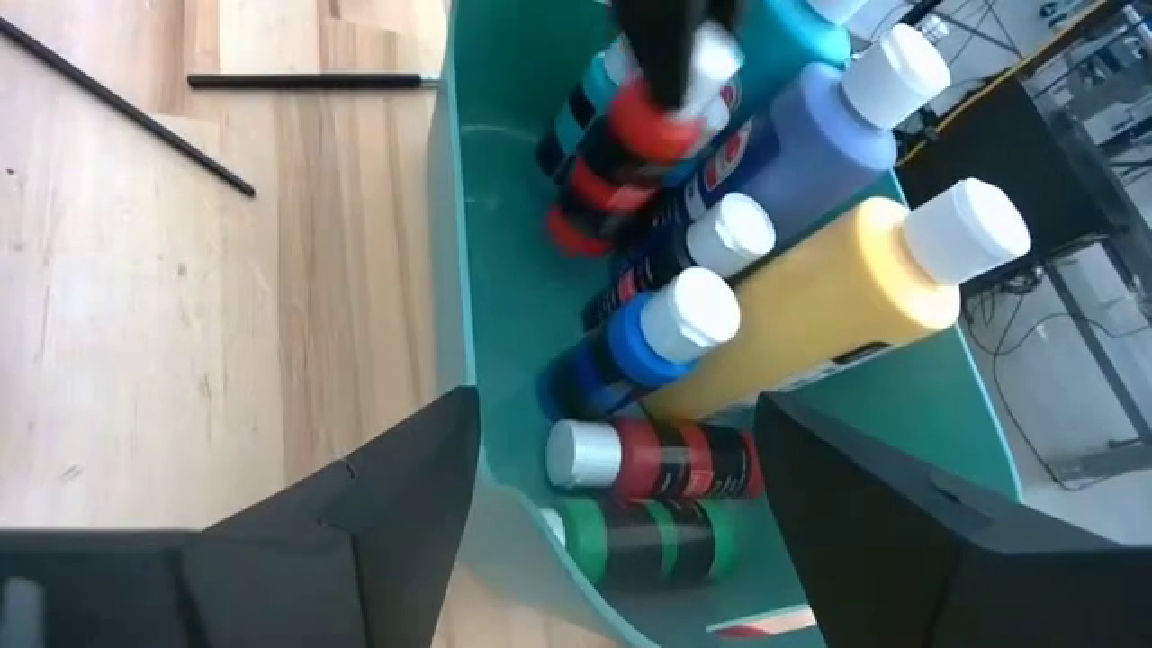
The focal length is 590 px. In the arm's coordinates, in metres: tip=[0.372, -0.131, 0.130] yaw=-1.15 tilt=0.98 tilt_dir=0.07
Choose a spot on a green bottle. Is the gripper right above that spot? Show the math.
Green bottle: at (656, 537)
Spot straight below the gripper: (500, 502)
Offset right in the image ≈ 0.080 m
Offset up in the image ≈ 0.005 m (as if seen from straight overhead; perspective puts the point's pixel below the landing spot)
Image right, in the arm's axes = (cos(yaw), sin(yaw)) = (cos(-1.15), sin(-1.15)) = (0.408, -0.913)
Image up, in the arm's axes = (-sin(yaw), cos(yaw)) = (0.913, 0.408)
Move = offset right × image right + offset up × image up = 0.080 × (0.408, -0.913) + 0.005 × (0.913, 0.408) = (0.037, -0.071) m
Goal = tip + move = (0.372, -0.131) + (0.037, -0.071) = (0.409, -0.202) m
Distance to move = √(0.037² + (-0.071)²) = 0.080 m
Lined up (within 0.02 m)? 0.080 ≥ 0.02, so no
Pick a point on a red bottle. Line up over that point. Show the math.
Red bottle: at (656, 463)
Spot straight below the gripper: (500, 502)
Offset right in the image ≈ 0.081 m
Offset up in the image ≈ 0.033 m
Image right, in the arm's axes = (cos(yaw), sin(yaw)) = (cos(-1.15), sin(-1.15)) = (0.408, -0.913)
Image up, in the arm's axes = (-sin(yaw), cos(yaw)) = (0.913, 0.408)
Move = offset right × image right + offset up × image up = 0.081 × (0.408, -0.913) + 0.033 × (0.913, 0.408) = (0.063, -0.060) m
Goal = tip + move = (0.372, -0.131) + (0.063, -0.060) = (0.435, -0.191) m
Distance to move = √(0.063² + (-0.060)²) = 0.087 m
Lined up before the move (within 0.02 m)? 0.087 ≥ 0.02, so no
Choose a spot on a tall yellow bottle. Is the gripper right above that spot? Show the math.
Tall yellow bottle: at (818, 315)
Spot straight below the gripper: (500, 502)
Offset right in the image ≈ 0.096 m
Offset up in the image ≈ 0.065 m
Image right, in the arm's axes = (cos(yaw), sin(yaw)) = (cos(-1.15), sin(-1.15)) = (0.408, -0.913)
Image up, in the arm's axes = (-sin(yaw), cos(yaw)) = (0.913, 0.408)
Move = offset right × image right + offset up × image up = 0.096 × (0.408, -0.913) + 0.065 × (0.913, 0.408) = (0.099, -0.061) m
Goal = tip + move = (0.372, -0.131) + (0.099, -0.061) = (0.471, -0.192) m
Distance to move = √(0.099² + (-0.061)²) = 0.116 m
Lined up (within 0.02 m)? 0.116 ≥ 0.02, so no
